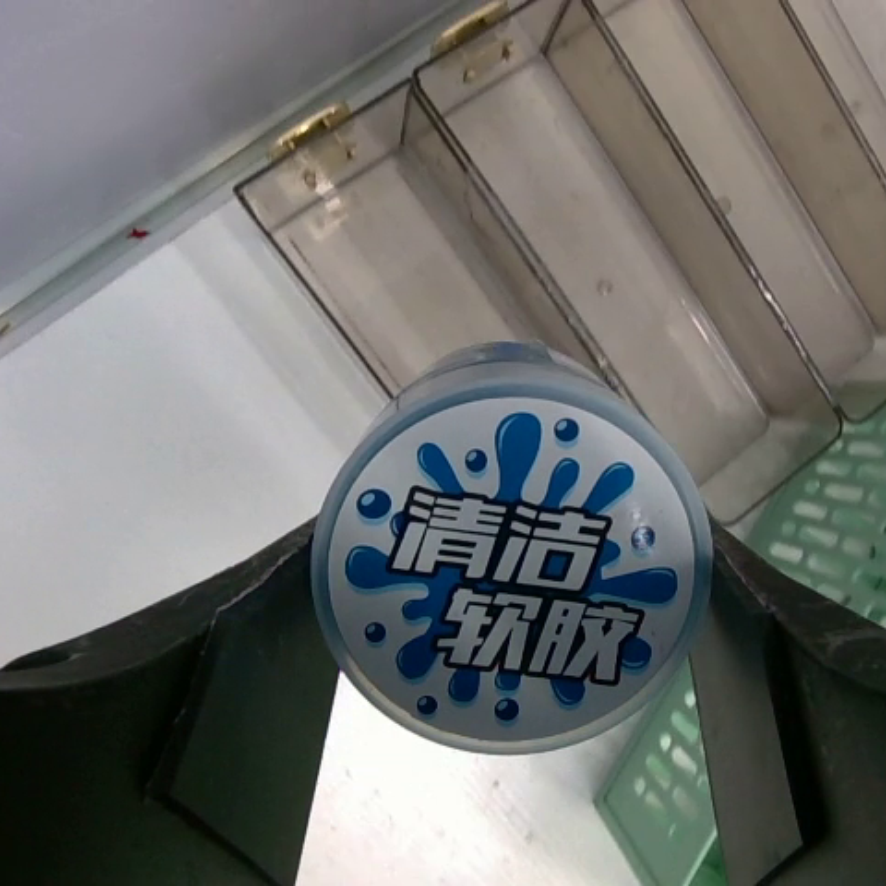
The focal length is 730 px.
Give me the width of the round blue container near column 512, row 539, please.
2.5 in
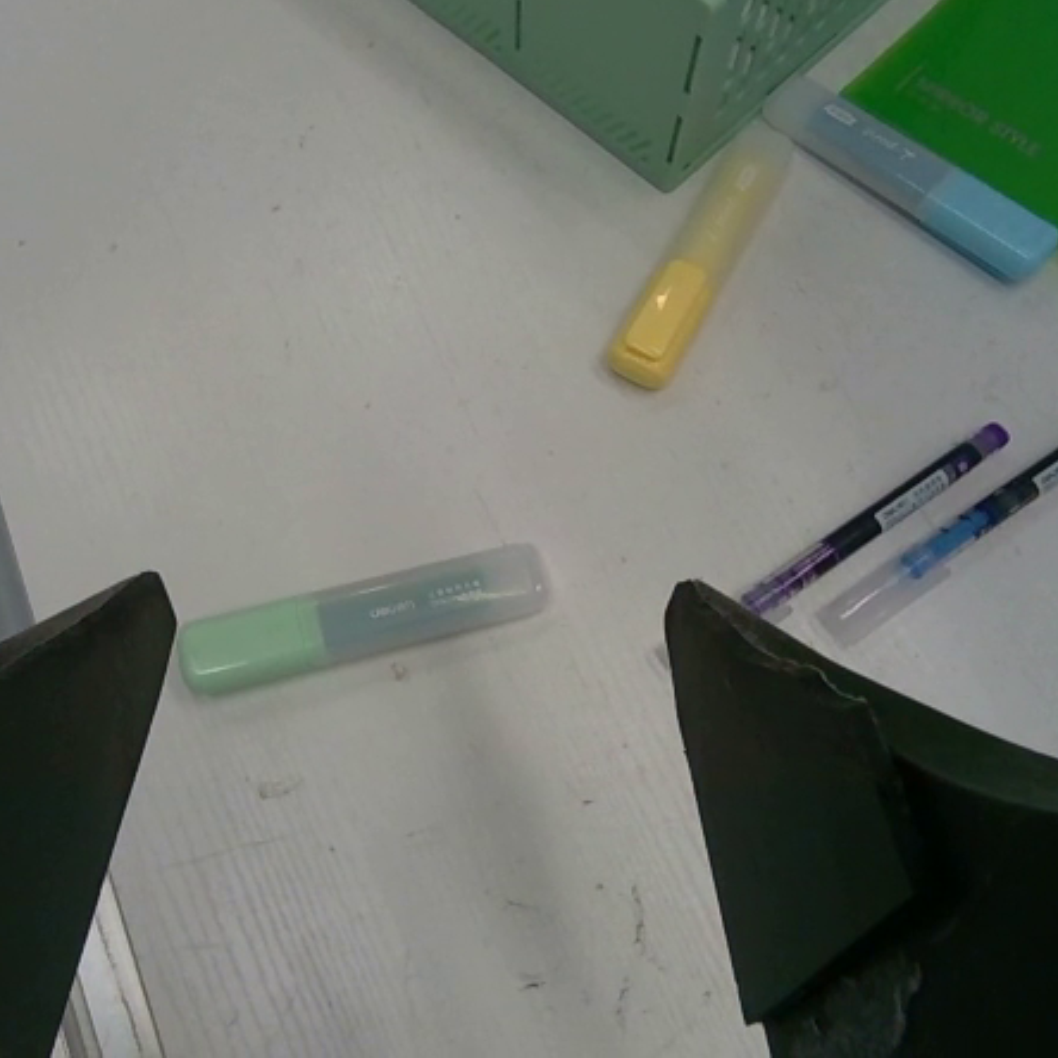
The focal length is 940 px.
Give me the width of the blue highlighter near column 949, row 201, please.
0.9 in
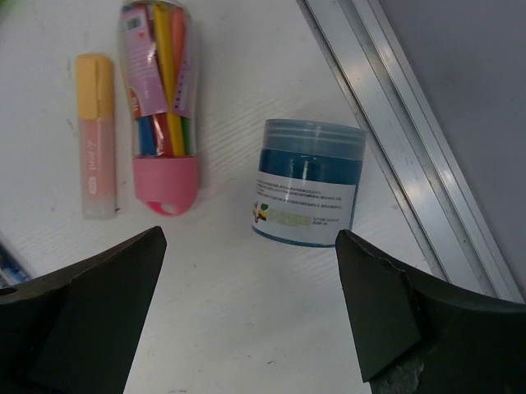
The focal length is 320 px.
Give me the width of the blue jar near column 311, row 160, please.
2.3 in
